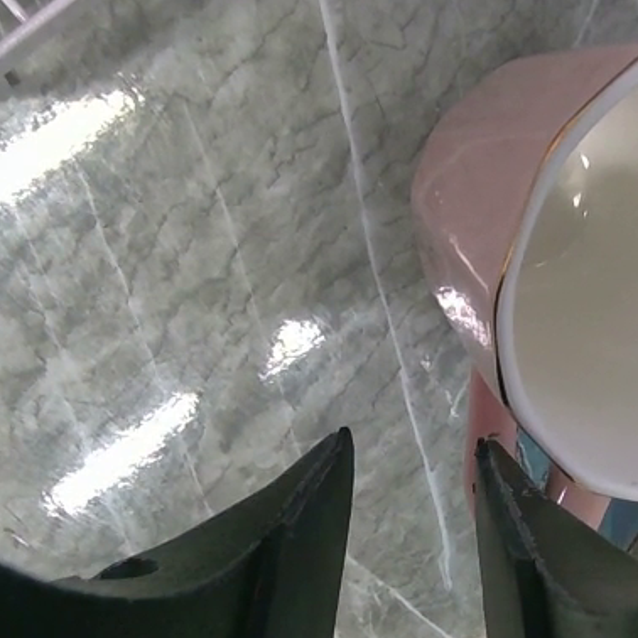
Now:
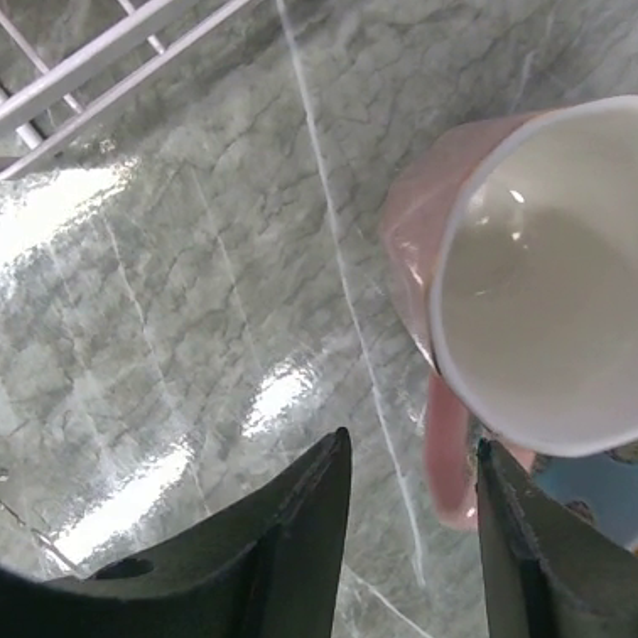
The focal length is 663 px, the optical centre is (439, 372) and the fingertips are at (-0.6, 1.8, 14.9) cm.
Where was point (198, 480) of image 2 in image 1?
[196, 474]
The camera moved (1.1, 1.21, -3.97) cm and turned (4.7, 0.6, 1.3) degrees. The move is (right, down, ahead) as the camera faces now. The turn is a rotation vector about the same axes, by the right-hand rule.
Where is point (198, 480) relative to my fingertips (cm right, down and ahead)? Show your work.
Same point in image 1: (196, 474)
Lens distortion: small
With the camera's turn undone = (196, 474) rotated by (-4.7, -0.6, -1.3) degrees = (187, 537)
Disparity in y = 537 - 480 = 57 px
Pixels from centre = 537 - 372 = 165 px
Depth = (focal length * move down - pixels from centre * move ahead) / disparity = (663 * 1.21 - 165 * (-3.97)) / 57 = (802.23 - (-655.05)) / 57 = 1457.28 / 57 = 25.6 cm
Right of the camera = (x - centre x) * depth / focal length = (198 - 439) * 25.6 / 663 = -9.3 cm
Down from the camera = (y - centre y) * depth / focal length = (480 - 372) * 25.6 / 663 = 4.2 cm
From the fingertips = (right, down, depth) - fingertips = (-9.3, 4.2, 25.6) - (-0.6, 1.8, 14.9) = (-8.7, 2.4, 10.7) cm
Is that point where the fingertips would close? no
